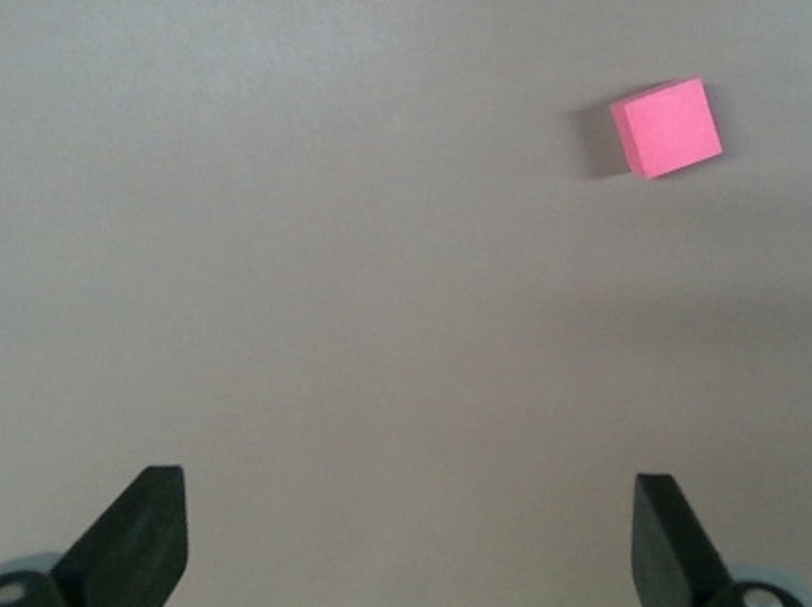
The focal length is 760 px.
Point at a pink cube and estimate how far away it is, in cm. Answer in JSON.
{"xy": [669, 132], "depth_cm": 56.9}
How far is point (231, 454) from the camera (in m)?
0.68
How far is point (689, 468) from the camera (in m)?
0.67
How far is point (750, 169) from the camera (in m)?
0.63
